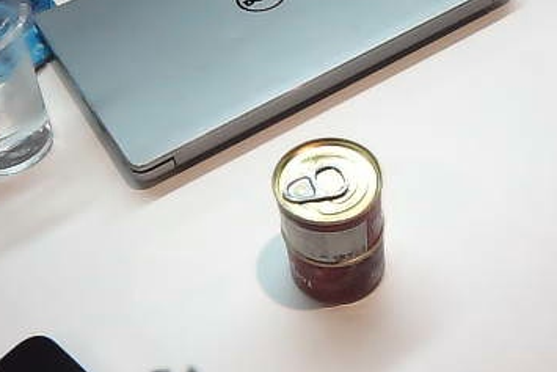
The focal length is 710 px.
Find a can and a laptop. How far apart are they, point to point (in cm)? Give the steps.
Can: pixel (327, 182), depth ≈ 35.1 cm
Laptop: pixel (204, 46), depth ≈ 53.3 cm
Gap in the image plane ≈ 11.0 cm
Depth gap = 53.3 − 35.1 = 18.2 cm
Total distance = √(gap in the image plane² + depth gap²) = √(11.0² + 18.2²) = 21.3 cm
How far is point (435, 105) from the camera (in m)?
0.477
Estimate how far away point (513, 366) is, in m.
0.340
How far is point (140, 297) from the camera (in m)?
0.402
